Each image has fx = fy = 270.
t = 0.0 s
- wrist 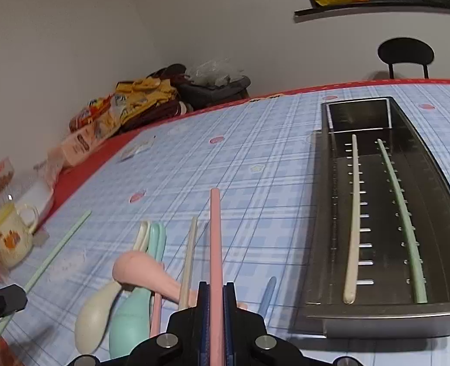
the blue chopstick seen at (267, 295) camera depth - 16.5 centimeters
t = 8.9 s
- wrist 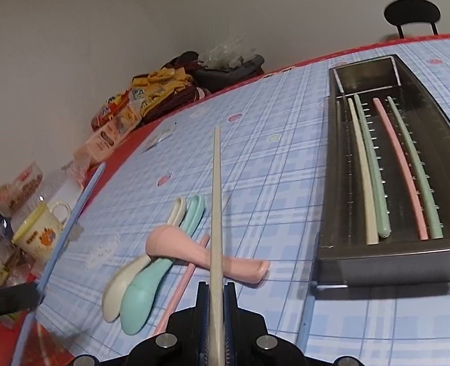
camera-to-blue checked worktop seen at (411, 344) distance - 8.8 centimeters
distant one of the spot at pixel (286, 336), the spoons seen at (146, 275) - the spoons seen at (146, 275)
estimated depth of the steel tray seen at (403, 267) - 10.4 centimeters
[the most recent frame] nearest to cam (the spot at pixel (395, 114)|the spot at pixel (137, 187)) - the spot at pixel (395, 114)
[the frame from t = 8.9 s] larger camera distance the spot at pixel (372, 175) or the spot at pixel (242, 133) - the spot at pixel (242, 133)
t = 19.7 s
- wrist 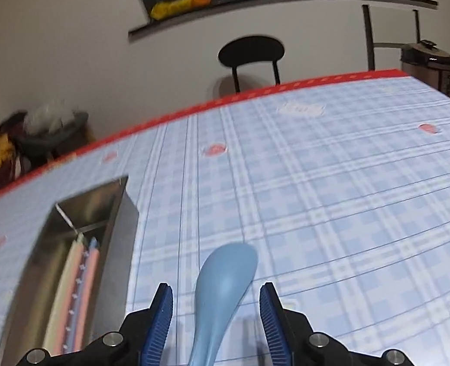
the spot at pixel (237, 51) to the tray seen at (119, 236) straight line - 89.6 centimeters
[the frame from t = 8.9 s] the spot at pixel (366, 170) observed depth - 19.0 centimeters
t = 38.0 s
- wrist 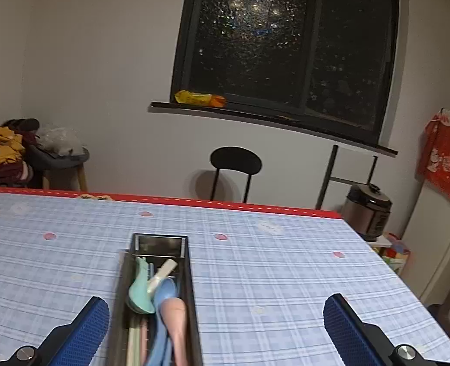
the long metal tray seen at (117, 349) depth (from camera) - 22.2 centimeters
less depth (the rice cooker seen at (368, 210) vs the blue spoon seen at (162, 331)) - the blue spoon
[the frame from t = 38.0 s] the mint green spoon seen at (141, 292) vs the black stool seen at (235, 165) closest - the mint green spoon
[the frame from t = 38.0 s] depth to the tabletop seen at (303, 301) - 39.0 centimeters
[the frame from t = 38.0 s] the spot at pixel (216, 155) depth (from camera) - 126.0 centimeters
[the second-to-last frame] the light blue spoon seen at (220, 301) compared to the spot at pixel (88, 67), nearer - the light blue spoon seen at (220, 301)
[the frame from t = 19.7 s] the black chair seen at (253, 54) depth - 89.2 centimeters
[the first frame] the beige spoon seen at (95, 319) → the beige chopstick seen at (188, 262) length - 9.2 centimeters
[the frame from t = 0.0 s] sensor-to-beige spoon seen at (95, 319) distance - 17.2 centimeters
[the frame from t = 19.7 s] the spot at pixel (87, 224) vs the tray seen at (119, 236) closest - the tray seen at (119, 236)
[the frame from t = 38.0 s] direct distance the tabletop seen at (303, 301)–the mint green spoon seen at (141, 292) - 25.6 centimeters
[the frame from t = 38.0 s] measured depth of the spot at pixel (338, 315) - 8.7 centimeters
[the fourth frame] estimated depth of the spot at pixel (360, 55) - 146.3 centimeters
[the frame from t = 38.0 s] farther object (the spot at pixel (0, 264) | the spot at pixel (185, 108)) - the spot at pixel (185, 108)
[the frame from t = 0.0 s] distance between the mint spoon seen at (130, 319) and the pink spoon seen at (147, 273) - 4.2 centimeters
